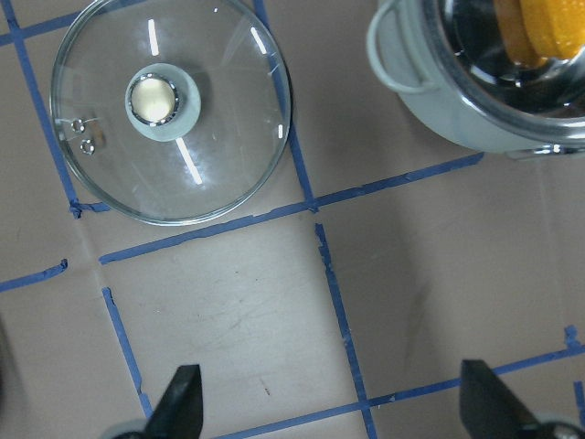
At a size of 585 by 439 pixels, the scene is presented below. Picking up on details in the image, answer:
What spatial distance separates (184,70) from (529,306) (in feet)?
1.45

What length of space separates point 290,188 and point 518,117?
22.1cm

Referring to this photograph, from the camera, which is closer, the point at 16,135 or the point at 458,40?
the point at 458,40

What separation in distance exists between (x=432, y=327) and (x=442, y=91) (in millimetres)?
271

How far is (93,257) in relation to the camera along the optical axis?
45.3cm

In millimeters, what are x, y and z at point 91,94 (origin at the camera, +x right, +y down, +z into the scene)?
(-206, -125, 425)

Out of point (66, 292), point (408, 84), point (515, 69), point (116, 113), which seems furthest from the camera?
point (66, 292)

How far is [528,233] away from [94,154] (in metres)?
0.46

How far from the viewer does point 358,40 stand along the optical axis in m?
0.42

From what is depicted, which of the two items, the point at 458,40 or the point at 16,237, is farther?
the point at 16,237

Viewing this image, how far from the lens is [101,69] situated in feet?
1.38

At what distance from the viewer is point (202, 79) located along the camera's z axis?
1.388 feet

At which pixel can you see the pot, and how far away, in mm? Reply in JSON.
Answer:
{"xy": [430, 110], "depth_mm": 348}

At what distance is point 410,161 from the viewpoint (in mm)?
436

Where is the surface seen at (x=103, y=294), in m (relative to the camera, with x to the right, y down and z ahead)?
(-0.210, 0.082, 0.460)

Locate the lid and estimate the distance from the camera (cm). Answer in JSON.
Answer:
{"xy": [219, 119], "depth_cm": 43.0}

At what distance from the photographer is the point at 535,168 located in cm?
43.6

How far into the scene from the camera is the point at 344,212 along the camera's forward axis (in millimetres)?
445

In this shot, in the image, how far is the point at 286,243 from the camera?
0.45 metres
